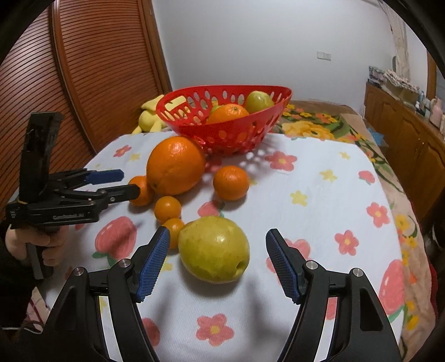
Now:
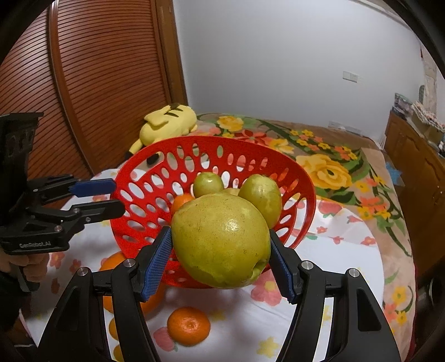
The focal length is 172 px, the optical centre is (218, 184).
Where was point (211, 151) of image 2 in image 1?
[218, 95]
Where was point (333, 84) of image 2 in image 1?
[307, 64]
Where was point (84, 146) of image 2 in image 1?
[88, 134]
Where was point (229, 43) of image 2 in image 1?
[207, 37]
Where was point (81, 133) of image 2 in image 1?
[84, 122]
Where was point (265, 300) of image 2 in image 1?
[283, 170]
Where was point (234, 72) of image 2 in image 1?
[215, 64]
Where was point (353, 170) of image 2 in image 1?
[335, 130]
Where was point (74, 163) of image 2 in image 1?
[79, 152]
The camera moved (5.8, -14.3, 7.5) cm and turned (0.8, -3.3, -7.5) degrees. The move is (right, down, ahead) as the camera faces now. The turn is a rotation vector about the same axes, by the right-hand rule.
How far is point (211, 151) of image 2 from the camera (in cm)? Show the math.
In image 1: (218, 95)
Lens distortion: too large to triangulate
Depth ≈ 28.6 cm
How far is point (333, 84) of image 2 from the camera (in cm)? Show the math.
In image 1: (307, 64)
Lens distortion: too large to triangulate
Depth ≈ 123.8 cm
